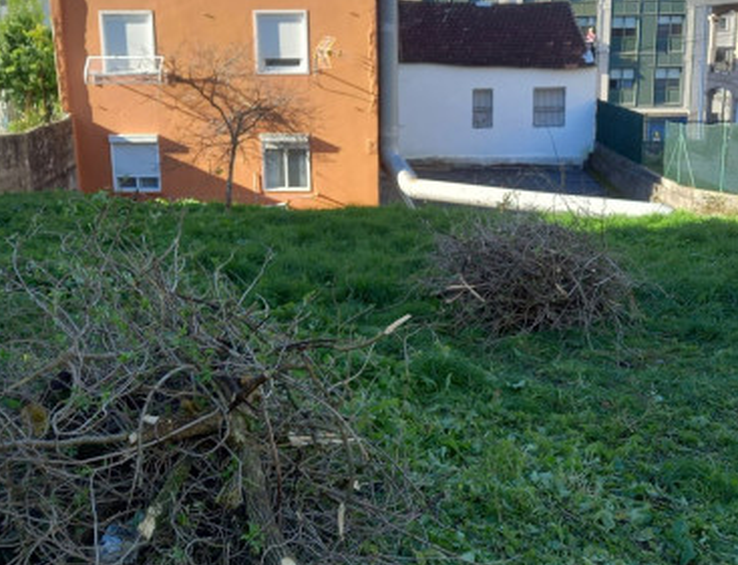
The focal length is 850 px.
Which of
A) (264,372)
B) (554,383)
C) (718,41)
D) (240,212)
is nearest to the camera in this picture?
(264,372)

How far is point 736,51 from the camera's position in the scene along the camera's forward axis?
23.7 meters

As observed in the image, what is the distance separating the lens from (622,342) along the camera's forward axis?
26.5 ft

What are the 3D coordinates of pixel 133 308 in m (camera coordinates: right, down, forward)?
(-1.21, 0.13, 4.49)

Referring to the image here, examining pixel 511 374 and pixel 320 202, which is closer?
pixel 511 374

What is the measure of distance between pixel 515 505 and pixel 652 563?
79 cm

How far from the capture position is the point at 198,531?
4010mm

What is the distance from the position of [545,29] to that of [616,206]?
14.7m

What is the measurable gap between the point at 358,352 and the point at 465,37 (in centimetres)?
2289

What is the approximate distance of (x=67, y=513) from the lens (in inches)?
147

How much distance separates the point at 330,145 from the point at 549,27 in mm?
11495

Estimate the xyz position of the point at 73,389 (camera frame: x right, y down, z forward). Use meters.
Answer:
(-1.32, 0.47, 3.93)

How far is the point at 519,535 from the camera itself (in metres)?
4.65

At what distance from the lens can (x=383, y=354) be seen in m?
7.33

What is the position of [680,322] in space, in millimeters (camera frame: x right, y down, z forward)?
(3140, 402, 8558)

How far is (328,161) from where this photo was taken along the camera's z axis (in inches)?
819

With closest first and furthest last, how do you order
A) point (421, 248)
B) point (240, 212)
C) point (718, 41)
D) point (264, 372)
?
point (264, 372) → point (421, 248) → point (240, 212) → point (718, 41)

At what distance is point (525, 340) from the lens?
8.16 meters

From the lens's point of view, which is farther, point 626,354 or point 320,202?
point 320,202

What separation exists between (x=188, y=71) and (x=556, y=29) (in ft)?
44.8

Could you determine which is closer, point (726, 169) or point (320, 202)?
point (726, 169)

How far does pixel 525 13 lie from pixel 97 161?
1579 cm

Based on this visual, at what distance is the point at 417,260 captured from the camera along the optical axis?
1026 centimetres
